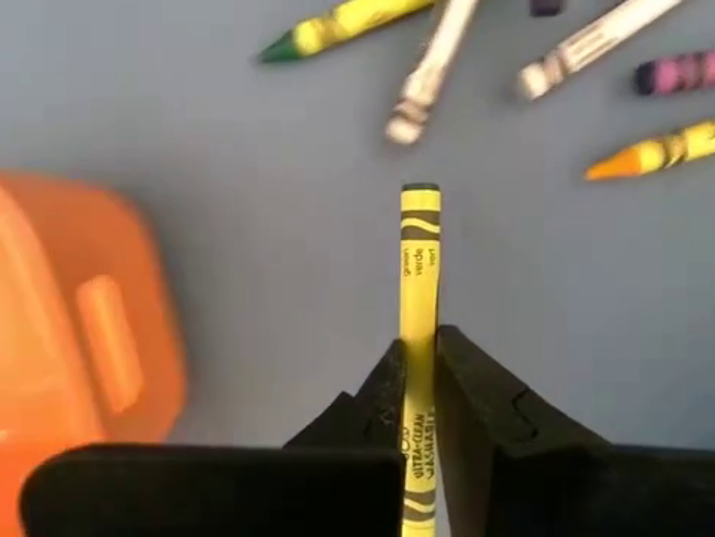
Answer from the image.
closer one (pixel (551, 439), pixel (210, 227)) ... Pixel (551, 439)
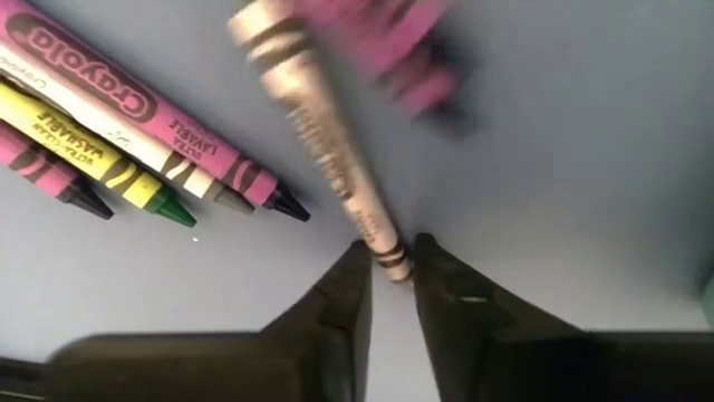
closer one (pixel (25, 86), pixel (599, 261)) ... Pixel (25, 86)
